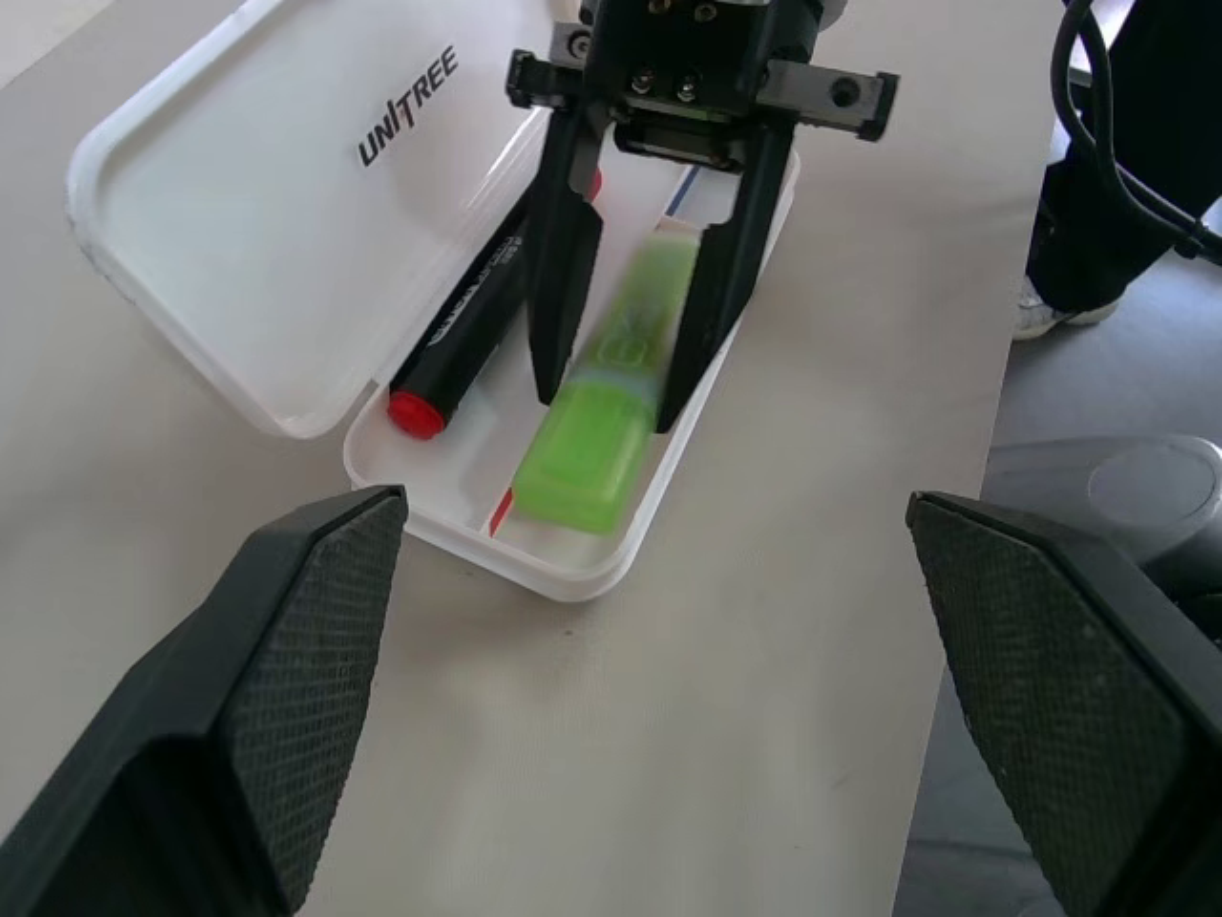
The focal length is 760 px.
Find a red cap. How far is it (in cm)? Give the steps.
Position in the image: (413, 415)
Endpoints: (389, 398), (439, 433)
Span in pixels = sqrt((439 - 389)**2 + (433 - 398)**2) = 61 px
Real span ~ 1.8 cm
Depth = focal length * real span / span in pixels = 760 * 1.8 / 61 = 22.4 cm
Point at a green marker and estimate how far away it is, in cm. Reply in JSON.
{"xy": [575, 482], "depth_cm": 19.3}
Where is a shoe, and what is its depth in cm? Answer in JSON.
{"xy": [1041, 323], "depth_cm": 112.8}
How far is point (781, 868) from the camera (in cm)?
17.5
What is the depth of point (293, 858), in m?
0.067
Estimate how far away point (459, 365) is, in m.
0.224
